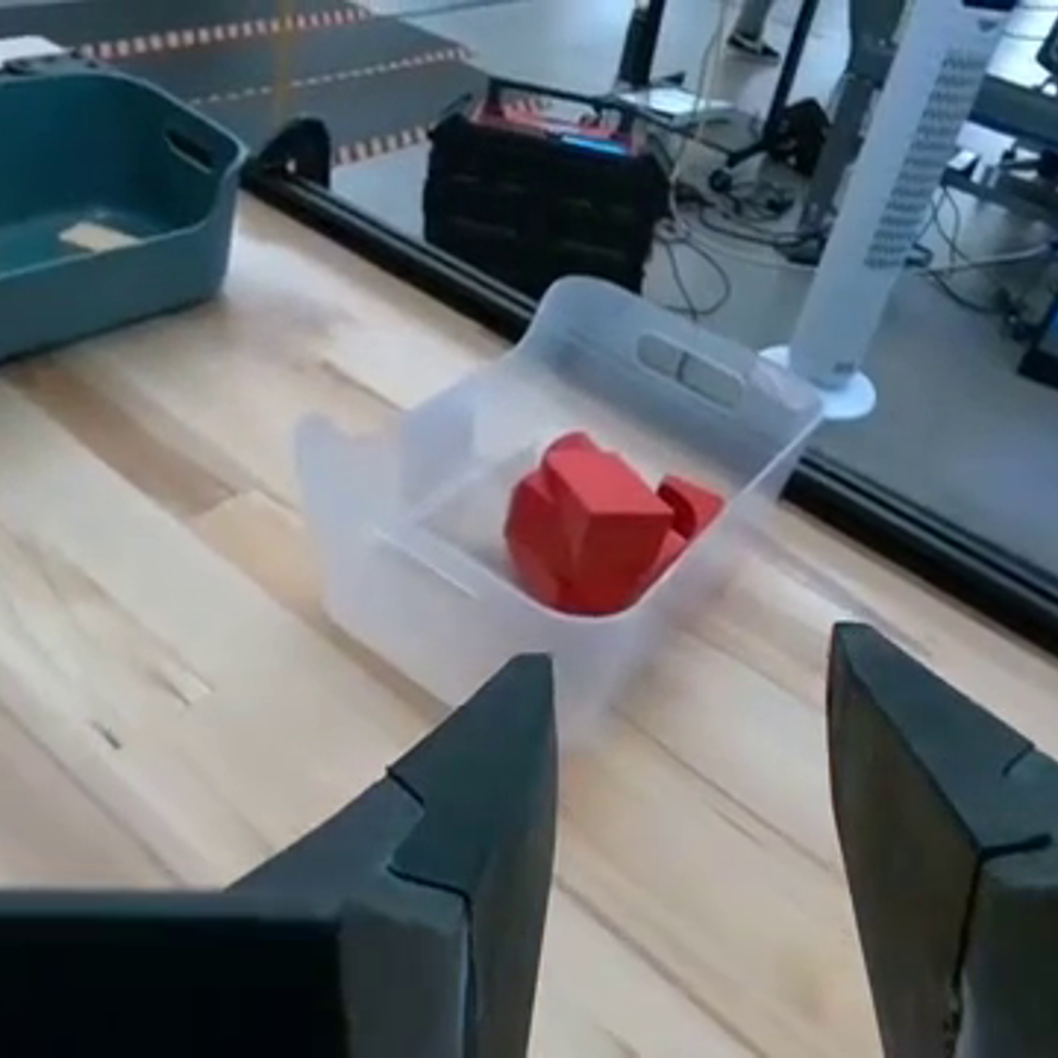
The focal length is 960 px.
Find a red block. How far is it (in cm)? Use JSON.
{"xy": [615, 515], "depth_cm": 32.3}
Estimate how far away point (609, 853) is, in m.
0.322
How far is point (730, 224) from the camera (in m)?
2.959
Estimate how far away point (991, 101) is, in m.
2.485
